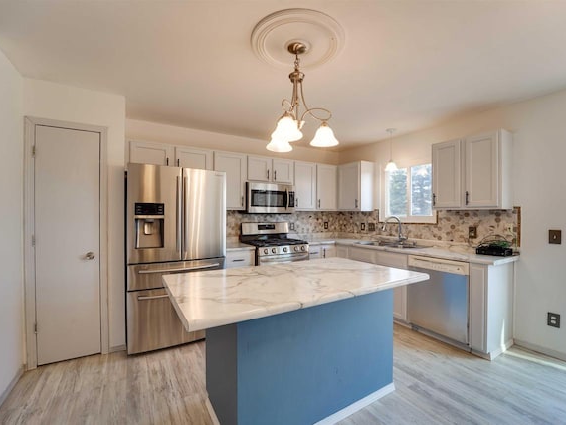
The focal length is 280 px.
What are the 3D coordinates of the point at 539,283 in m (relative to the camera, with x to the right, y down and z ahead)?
(2.41, 0.66, 2.55)

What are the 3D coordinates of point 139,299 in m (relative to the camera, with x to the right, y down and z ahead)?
(-1.35, 0.82, 2.67)

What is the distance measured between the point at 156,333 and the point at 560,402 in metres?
3.26

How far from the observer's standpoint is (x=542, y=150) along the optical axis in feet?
8.34

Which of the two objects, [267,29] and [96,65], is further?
[96,65]

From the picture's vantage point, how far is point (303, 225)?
4.59 m

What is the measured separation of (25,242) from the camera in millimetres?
2369

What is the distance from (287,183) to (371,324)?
2530mm

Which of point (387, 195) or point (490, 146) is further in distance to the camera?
point (387, 195)

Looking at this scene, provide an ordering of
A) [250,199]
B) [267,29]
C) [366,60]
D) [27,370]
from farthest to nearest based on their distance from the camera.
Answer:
1. [250,199]
2. [27,370]
3. [366,60]
4. [267,29]

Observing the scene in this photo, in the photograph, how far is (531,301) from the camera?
8.54 ft

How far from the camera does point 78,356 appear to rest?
2.58 meters

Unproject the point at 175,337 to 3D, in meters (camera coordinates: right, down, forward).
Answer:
(-1.07, 1.25, 2.79)

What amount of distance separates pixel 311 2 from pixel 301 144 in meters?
3.07

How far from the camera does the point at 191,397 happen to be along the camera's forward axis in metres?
2.04

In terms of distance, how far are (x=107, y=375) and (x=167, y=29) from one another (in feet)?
8.66

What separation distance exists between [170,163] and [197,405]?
244 cm

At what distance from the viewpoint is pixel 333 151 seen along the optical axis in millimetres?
4983

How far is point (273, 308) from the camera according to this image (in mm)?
1198

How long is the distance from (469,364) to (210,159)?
11.2 ft

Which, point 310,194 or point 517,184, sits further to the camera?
point 310,194

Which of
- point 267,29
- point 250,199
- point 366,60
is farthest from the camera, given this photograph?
point 250,199

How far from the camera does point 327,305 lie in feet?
5.61
